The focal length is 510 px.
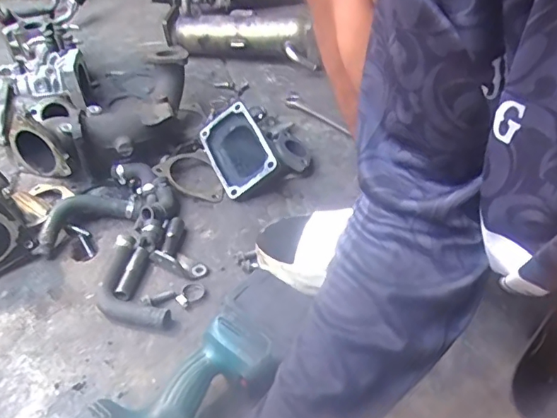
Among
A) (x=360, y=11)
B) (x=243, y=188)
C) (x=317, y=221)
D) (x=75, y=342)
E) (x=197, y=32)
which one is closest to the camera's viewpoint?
(x=360, y=11)

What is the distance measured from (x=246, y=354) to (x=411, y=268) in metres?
0.228

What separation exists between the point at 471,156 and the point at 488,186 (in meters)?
0.035

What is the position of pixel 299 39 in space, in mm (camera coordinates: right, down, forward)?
(43, -349, 1045)

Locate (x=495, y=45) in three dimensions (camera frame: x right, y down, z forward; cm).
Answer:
(11.4, -8.6, 26.6)

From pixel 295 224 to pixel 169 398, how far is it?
28.8 cm

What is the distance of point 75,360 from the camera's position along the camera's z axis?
1.913ft

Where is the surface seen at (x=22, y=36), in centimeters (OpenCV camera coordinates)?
(-48.4, -32.7, 95.8)

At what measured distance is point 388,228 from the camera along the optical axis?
358 mm

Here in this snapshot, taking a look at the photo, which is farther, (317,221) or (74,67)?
(74,67)

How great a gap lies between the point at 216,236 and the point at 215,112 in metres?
0.318

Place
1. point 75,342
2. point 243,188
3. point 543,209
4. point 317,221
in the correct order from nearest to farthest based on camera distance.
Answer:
point 543,209, point 75,342, point 317,221, point 243,188

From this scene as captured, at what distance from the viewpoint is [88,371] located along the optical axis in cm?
57.3

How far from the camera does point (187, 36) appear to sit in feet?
3.472

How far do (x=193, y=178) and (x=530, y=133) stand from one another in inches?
24.88

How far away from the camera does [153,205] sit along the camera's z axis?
0.744 meters

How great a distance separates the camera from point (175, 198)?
768mm

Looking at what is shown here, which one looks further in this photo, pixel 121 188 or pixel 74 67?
pixel 74 67

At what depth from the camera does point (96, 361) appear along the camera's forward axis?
584 mm

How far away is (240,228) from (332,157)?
0.225m

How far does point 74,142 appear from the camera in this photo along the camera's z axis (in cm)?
74.8

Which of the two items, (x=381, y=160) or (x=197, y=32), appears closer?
(x=381, y=160)

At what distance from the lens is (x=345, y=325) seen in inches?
13.73
